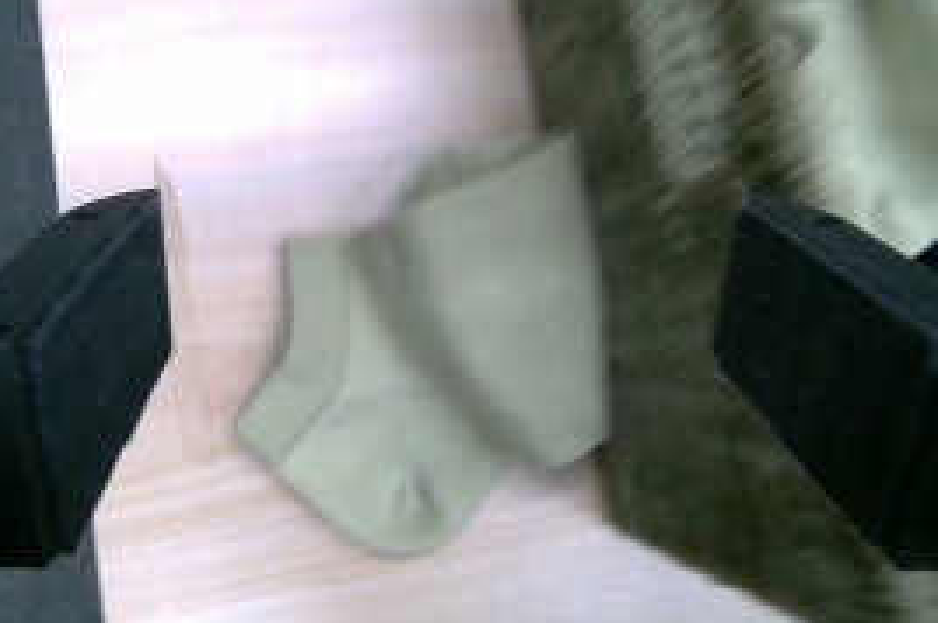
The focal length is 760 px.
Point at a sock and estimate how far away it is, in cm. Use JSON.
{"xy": [435, 344], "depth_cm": 20.8}
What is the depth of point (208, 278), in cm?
22.9
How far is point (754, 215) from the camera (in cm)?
9.3
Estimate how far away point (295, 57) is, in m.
0.244
